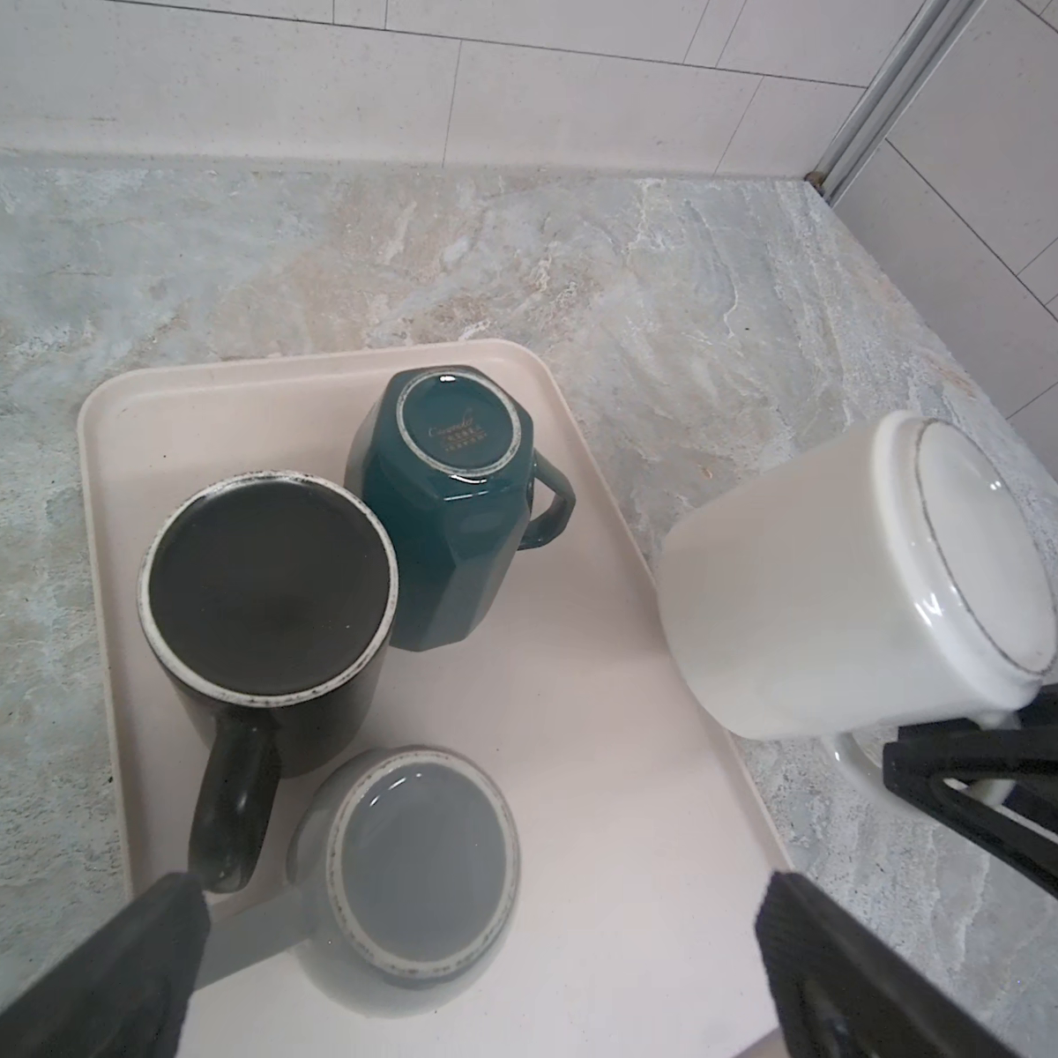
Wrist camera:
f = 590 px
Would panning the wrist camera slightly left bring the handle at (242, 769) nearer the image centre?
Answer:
yes
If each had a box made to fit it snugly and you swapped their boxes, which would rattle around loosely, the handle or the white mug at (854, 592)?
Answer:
the handle
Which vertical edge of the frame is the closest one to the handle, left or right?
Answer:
left
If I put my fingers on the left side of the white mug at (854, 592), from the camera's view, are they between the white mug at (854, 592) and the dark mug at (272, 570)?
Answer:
yes
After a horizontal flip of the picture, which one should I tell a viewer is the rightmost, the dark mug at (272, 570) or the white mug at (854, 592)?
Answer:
the dark mug
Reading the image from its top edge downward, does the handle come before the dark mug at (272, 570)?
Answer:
no
